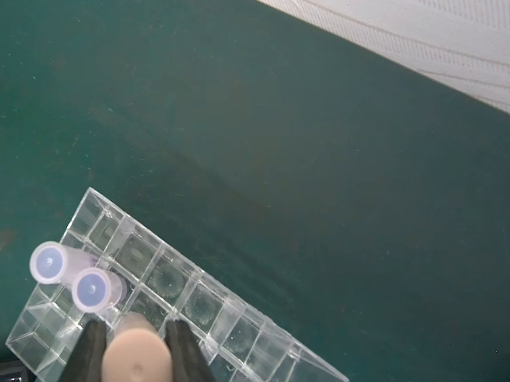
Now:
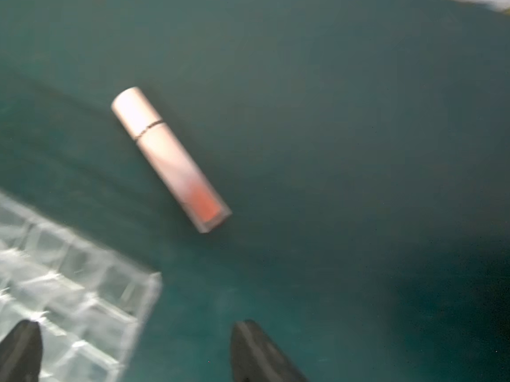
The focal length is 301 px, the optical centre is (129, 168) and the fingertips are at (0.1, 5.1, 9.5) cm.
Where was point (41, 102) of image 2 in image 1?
[184, 170]
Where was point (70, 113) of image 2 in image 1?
[210, 184]
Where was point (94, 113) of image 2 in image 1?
[229, 187]
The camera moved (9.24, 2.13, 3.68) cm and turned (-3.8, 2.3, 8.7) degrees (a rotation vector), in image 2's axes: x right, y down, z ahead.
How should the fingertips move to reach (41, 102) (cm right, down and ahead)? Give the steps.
In image 1: (184, 170)
Lens distortion: small
With the camera's turn undone = (184, 170) rotated by (3.8, -2.3, -8.7) degrees = (170, 143)
Parallax in x = 170 - 41 = 129 px
Pixels from centre = 170 - 129 = 41 px
Depth = (focal length · move right - pixels from centre · move ahead) / parallax = (301 · 9.24 - 41 · 3.68) / 129 = (2781.24 - 150.88) / 129 = 2630.36 / 129 = 20.4 cm
Right of the camera ≈ -6.0 cm
Down from the camera ≈ -4.2 cm
Offset = (right, down, depth) - fingertips = (-6.0, -4.2, 20.4) - (0.1, 5.1, 9.5) = (-6.1, -9.3, 10.9) cm
Between the fingers? no
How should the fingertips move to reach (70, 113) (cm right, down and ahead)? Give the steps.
In image 1: (210, 184)
Lens distortion: small
With the camera's turn undone = (210, 184) rotated by (3.8, -2.3, -8.7) degrees = (197, 153)
Parallax in x = 197 - 70 = 127 px
Pixels from centre = 197 - 129 = 68 px
Depth = (focal length · move right - pixels from centre · move ahead) / parallax = (301 · 9.24 - 68 · 3.68) / 127 = (2781.24 - 250.24) / 127 = 2531 / 127 = 19.9 cm
Right of the camera ≈ -3.9 cm
Down from the camera ≈ -3.4 cm
Offset = (right, down, depth) - fingertips = (-3.9, -3.4, 19.9) - (0.1, 5.1, 9.5) = (-4.0, -8.5, 10.4) cm
Between the fingers? no
